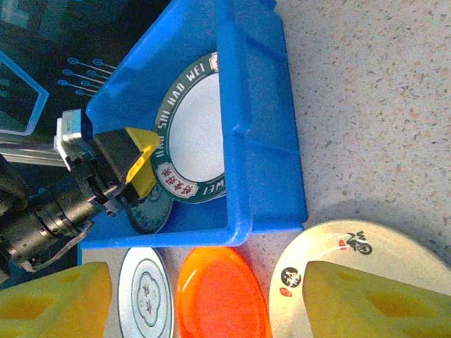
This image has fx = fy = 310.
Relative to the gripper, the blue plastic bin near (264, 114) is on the right.
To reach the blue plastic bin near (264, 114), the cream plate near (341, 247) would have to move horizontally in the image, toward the left.
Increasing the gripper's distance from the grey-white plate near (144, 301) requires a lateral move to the right.
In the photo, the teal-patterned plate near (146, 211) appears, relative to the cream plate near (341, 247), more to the left.
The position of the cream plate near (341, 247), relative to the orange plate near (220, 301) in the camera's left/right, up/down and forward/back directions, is 8.8 cm right, 8.9 cm up and 10.4 cm back.
